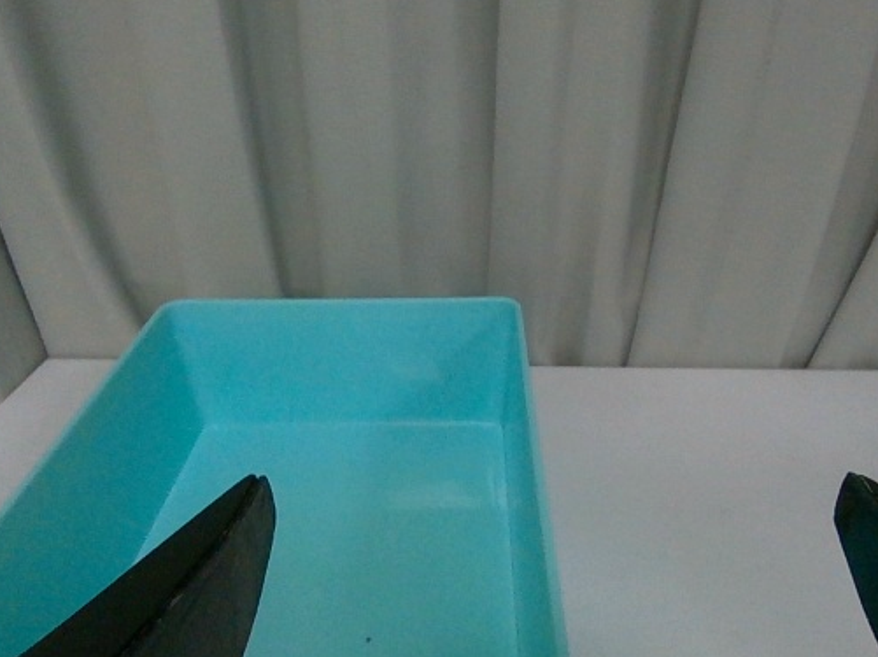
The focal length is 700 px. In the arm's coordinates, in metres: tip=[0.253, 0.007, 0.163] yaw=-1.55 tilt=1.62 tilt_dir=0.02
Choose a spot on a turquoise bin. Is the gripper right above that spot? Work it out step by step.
Turquoise bin: at (526, 431)
Where the gripper would land: below the picture
Error right in the picture ≈ 0.019 m
Error up in the picture ≈ 0.224 m
Picture right, in the arm's axes = (cos(yaw), sin(yaw)) = (cos(-1.55), sin(-1.55)) = (0.021, -1.000)
Picture up, in the arm's axes = (-sin(yaw), cos(yaw)) = (1.000, 0.021)
Move = error right · picture right + error up · picture up = 0.019 · (0.021, -1.000) + 0.224 · (1.000, 0.021) = (0.224, -0.014) m
Goal = tip + move = (0.253, 0.007) + (0.224, -0.014) = (0.477, -0.007) m
Length of the move = √(0.224² + (-0.014)²) = 0.224 m
Lined up (within 0.02 m)? 0.224 ≥ 0.02, so no
